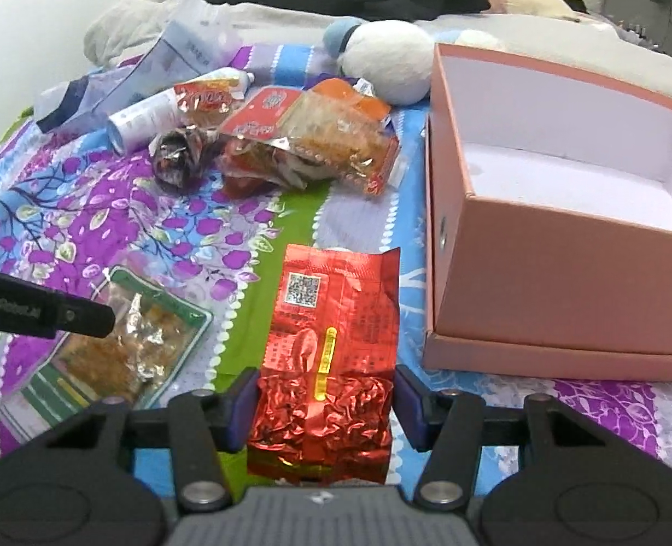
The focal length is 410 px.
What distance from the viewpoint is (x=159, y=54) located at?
1.443 feet

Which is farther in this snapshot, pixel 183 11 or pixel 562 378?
pixel 183 11

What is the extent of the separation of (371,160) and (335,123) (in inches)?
2.21

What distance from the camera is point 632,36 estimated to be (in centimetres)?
91.4

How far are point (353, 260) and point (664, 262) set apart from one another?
15.1 cm

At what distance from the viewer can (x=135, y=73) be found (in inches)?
17.07

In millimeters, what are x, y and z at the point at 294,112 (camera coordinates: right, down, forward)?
(-39, -154, 366)

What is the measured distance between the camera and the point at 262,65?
55.4 centimetres

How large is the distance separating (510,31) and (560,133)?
1.431 feet

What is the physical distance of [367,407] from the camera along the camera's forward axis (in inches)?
5.16

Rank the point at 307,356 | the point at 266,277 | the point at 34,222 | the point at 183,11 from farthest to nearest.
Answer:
the point at 183,11 → the point at 34,222 → the point at 266,277 → the point at 307,356

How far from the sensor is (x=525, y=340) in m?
0.204

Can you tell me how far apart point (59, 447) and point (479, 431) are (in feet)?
0.288

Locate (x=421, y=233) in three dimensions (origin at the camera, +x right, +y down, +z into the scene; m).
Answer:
(0.069, -0.032, 0.322)

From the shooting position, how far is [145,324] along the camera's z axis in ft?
0.800

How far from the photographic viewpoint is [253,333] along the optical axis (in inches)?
9.86

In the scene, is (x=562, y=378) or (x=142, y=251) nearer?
(x=562, y=378)

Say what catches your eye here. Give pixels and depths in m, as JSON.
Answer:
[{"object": "open pink box", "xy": [564, 230], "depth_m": 0.152}, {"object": "white plush toy", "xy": [387, 57], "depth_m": 0.460}, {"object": "red foil packet", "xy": [334, 334], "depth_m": 0.147}, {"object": "floral bedspread", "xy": [99, 215], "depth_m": 0.337}, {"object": "white tube", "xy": [142, 118], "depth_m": 0.435}, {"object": "plastic bag", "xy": [153, 71], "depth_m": 0.448}]
